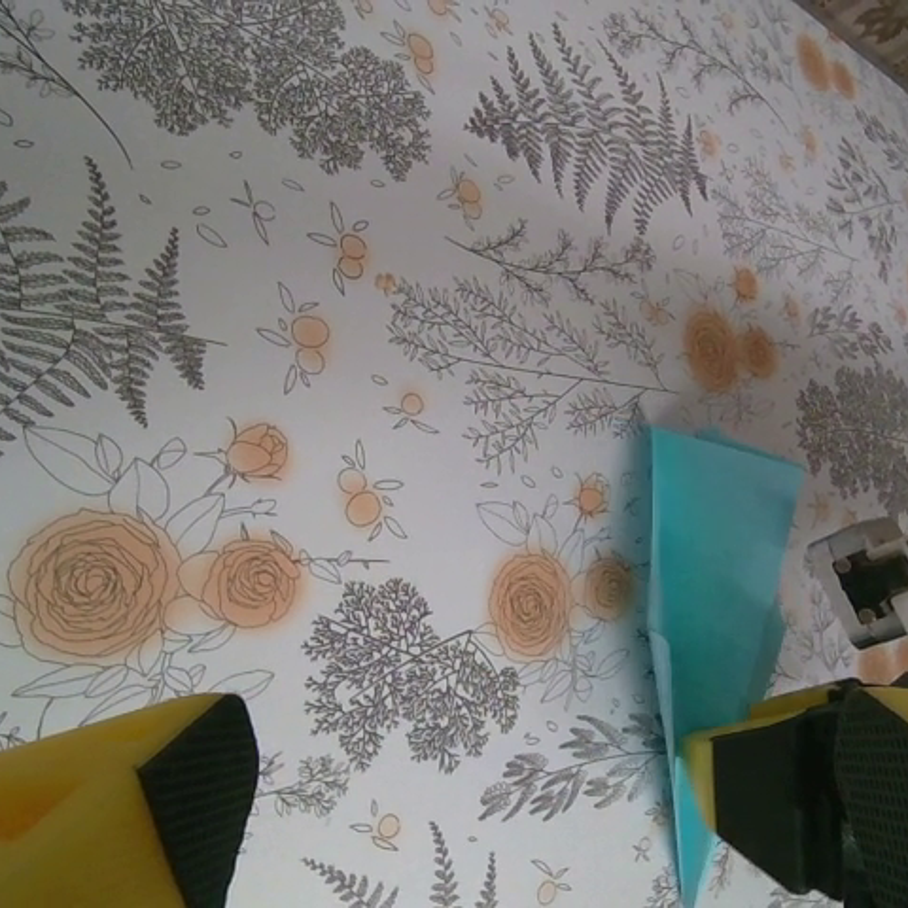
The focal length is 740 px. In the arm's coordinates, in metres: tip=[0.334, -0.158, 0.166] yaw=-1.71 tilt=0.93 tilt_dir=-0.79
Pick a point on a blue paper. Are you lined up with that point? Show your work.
Blue paper: at (723, 492)
Going straight down, the gripper lands at: (206, 677)
Gap right in the image ≈ 0.213 m
Gap up in the image ≈ 0.073 m
Image right, in the arm's axes = (cos(yaw), sin(yaw)) = (cos(-1.71), sin(-1.71)) = (-0.139, -0.990)
Image up, in the arm's axes = (-sin(yaw), cos(yaw)) = (0.990, -0.139)
Move = gap right * image right + gap up * image up = 0.213 * (-0.139, -0.990) + 0.073 * (0.990, -0.139) = (0.043, -0.221) m
New position = tip + move = (0.334, -0.158) + (0.043, -0.221) = (0.377, -0.379) m
Length of the move = sqrt(0.043^2 + (-0.221)^2) = 0.225 m
Lined up (within 0.02 m)? 0.225 >= 0.02, so no
